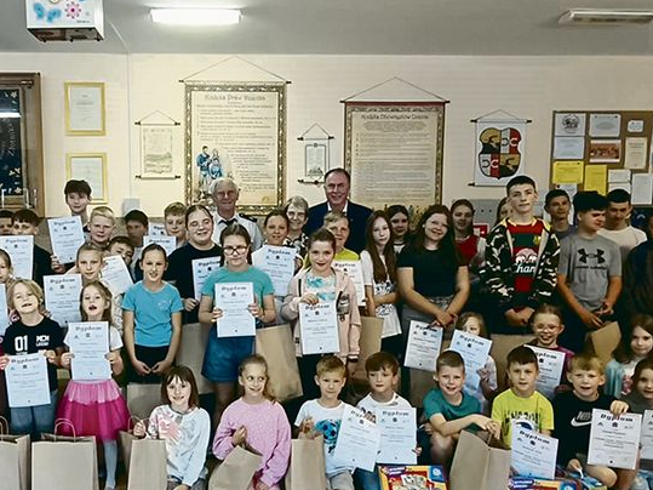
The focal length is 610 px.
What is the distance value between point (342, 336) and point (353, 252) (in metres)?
0.54

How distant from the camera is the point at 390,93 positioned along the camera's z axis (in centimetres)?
539

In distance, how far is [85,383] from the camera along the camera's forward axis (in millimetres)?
2783

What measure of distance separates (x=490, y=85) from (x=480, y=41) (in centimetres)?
57

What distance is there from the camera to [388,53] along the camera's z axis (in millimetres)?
5342

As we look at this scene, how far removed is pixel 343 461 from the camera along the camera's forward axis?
2.91 metres

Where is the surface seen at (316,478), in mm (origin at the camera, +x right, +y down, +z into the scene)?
(-54, 1044, 2732)

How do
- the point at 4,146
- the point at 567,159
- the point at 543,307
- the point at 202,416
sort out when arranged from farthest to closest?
the point at 567,159
the point at 4,146
the point at 543,307
the point at 202,416

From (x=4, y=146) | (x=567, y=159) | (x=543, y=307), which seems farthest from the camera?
(x=567, y=159)

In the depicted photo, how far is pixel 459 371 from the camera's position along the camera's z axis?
305cm

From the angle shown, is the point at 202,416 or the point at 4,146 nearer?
the point at 202,416

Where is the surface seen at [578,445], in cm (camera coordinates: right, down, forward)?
(116, 95, 310)

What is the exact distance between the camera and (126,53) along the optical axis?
4.95 metres

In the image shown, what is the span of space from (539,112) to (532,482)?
3.63m

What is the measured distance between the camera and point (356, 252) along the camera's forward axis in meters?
3.70

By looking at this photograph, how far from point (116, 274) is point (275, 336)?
3.04 ft

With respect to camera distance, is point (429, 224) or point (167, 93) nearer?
point (429, 224)

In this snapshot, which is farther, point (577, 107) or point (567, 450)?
point (577, 107)

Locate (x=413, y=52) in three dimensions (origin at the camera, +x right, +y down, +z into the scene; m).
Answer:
(0.69, -1.60, 5.36)

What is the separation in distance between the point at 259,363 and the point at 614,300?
232 cm

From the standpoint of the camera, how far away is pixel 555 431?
313cm

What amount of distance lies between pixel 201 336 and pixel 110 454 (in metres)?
0.74

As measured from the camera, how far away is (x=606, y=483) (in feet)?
9.86
